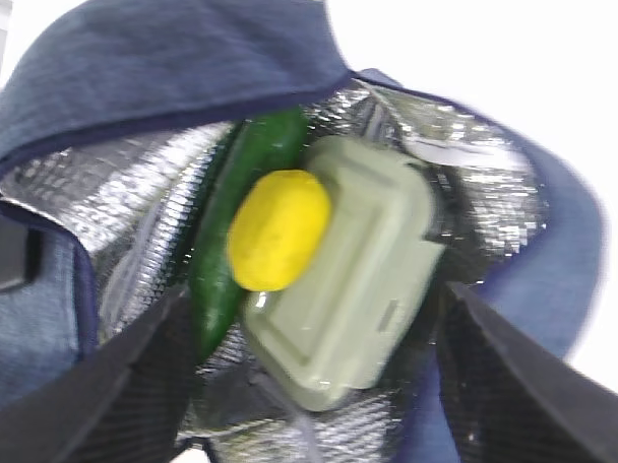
Is it the case that pixel [532, 426] is closer to the camera than pixel [479, 324]? Write 1 for yes and 0 for no.
Answer:
1
Range to pixel [427, 50] in cm?
Answer:
31.7 centimeters.
I'd like to know the distance between pixel [512, 355] and pixel [423, 85]. In cm, please.
Answer:
26.1 centimeters.
